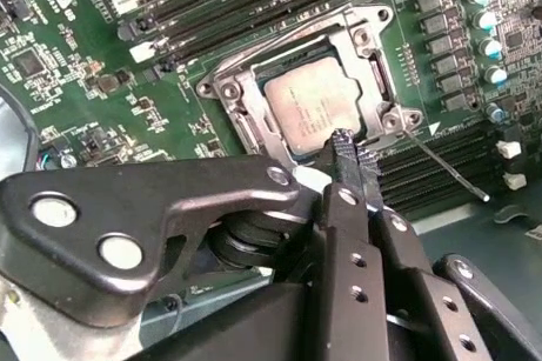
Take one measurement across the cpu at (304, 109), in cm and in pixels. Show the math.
Actual size ≈ 4.3 cm
Edges: (277, 122), (356, 86)
Size in pixels = √((356 − 277)² + (122 − 86)²) = 87 px
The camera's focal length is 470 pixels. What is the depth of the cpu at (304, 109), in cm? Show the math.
Depth = focal length × actual size ÷ size in pixels = 470 × 4.3 ÷ 87 = 23.2 cm
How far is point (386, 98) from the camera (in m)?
0.240
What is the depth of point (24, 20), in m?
0.217
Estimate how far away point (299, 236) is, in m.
0.113
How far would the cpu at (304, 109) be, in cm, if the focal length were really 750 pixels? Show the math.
Depth = focal length × actual size ÷ size in pixels = 750 × 4.3 ÷ 87 = 37.1 cm
